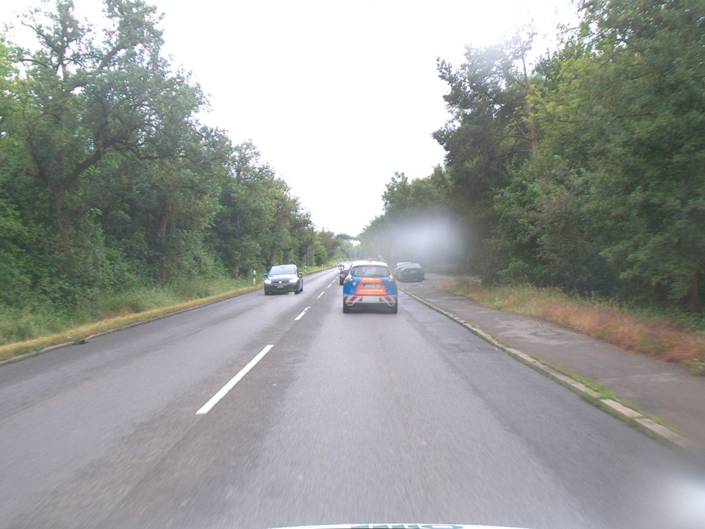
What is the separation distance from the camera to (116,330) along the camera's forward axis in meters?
17.6

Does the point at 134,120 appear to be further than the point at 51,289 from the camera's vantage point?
Yes

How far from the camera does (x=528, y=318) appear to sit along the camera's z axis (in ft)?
59.0

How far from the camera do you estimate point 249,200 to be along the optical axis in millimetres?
52299

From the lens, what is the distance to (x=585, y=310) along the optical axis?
1615 centimetres

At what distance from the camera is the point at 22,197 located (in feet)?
73.1

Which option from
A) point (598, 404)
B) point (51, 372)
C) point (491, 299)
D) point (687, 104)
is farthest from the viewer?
point (491, 299)

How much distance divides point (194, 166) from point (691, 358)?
93.3ft

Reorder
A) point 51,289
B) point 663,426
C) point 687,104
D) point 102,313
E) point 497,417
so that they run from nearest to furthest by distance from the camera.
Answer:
1. point 663,426
2. point 497,417
3. point 687,104
4. point 51,289
5. point 102,313

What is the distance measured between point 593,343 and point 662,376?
3.44m

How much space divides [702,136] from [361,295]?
10112 millimetres

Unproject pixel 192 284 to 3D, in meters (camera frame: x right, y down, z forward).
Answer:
(-8.00, 0.97, 35.80)

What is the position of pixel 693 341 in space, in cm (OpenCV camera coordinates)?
(489, 105, 1008)

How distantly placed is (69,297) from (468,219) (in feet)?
49.4

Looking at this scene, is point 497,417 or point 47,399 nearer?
point 497,417

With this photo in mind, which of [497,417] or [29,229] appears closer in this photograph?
[497,417]

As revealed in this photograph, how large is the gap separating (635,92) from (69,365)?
12.1m

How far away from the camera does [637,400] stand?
24.4ft

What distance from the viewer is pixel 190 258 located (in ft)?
137

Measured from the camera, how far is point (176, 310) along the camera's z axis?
2395 centimetres

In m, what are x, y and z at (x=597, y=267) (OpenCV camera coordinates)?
(7.24, 0.09, 20.85)

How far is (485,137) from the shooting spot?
31586mm

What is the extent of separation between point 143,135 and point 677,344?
19189 mm
